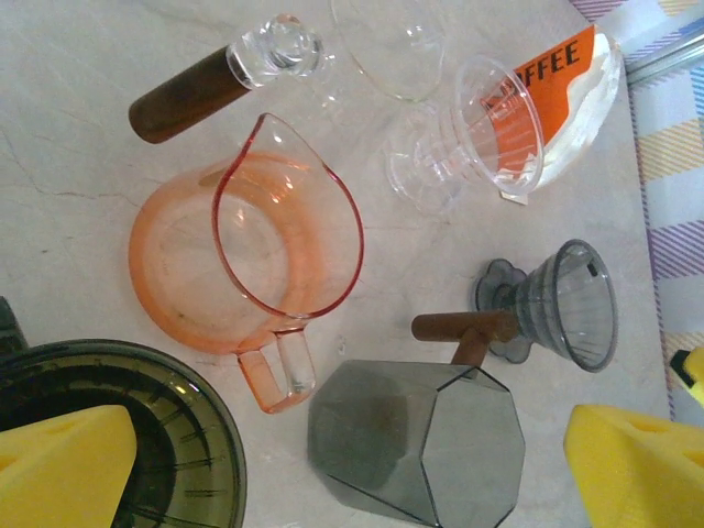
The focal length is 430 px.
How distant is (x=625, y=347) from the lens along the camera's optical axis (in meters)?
0.57

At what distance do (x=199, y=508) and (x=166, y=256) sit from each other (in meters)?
0.13

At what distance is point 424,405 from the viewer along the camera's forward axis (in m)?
0.21

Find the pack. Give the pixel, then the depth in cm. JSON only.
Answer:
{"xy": [567, 84], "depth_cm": 38.4}

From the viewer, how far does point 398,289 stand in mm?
333

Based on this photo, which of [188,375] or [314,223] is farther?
[314,223]

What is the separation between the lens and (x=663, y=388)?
0.62 m

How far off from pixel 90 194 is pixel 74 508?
181mm

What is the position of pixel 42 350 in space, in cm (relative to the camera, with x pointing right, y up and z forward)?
(-9.1, -2.6, 12.9)

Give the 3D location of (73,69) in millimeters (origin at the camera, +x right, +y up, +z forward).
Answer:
(-140, 101, 220)

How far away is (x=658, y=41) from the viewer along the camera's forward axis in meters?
0.73

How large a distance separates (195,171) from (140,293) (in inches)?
3.05

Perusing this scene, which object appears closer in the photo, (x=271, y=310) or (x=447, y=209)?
(x=271, y=310)

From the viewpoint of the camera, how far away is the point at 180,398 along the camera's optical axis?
15.7cm

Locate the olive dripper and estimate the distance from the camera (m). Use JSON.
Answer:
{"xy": [165, 440], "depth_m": 0.170}

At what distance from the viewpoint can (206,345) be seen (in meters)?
0.23

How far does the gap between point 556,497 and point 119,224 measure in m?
0.45

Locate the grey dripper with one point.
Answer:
(561, 307)

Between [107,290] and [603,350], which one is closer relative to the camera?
[107,290]

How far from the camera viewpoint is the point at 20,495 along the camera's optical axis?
6.3cm
